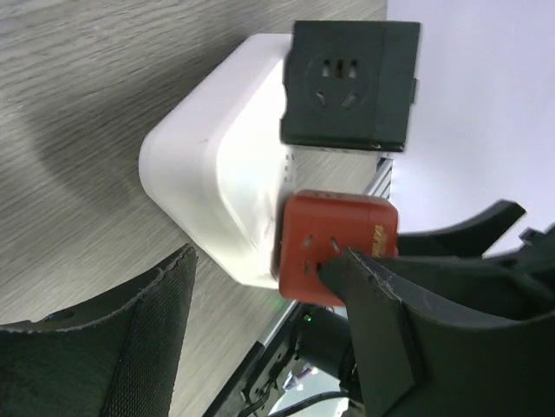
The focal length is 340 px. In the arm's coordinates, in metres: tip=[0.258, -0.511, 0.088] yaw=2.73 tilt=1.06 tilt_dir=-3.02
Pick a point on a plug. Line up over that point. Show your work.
Plug: at (349, 82)
Going straight down, the gripper lands at: (254, 246)
Gap right in the picture ≈ 0.054 m
Gap up in the picture ≈ 0.067 m
Picture right, in the arm's axes = (cos(yaw), sin(yaw)) = (cos(2.73), sin(2.73)) = (-0.916, 0.400)
Picture up, in the arm's axes = (-sin(yaw), cos(yaw)) = (-0.400, -0.916)
Move = gap right × picture right + gap up × picture up = 0.054 × (-0.916, 0.400) + 0.067 × (-0.400, -0.916) = (-0.076, -0.040) m
New position = tip + move = (0.258, -0.511) + (-0.076, -0.040) = (0.182, -0.551) m
Length of the move = √((-0.076)² + (-0.040)²) = 0.086 m
Lined up before moving (within 0.02 m)? 0.086 ≥ 0.02, so no
